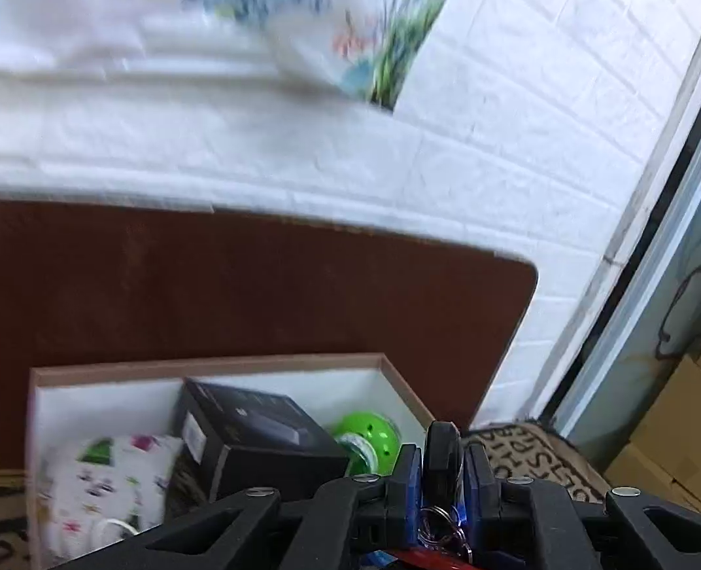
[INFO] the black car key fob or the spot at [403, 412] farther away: The spot at [403, 412].
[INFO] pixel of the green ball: [369, 437]
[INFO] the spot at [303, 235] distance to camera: 35.5cm.
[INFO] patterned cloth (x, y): [528, 454]
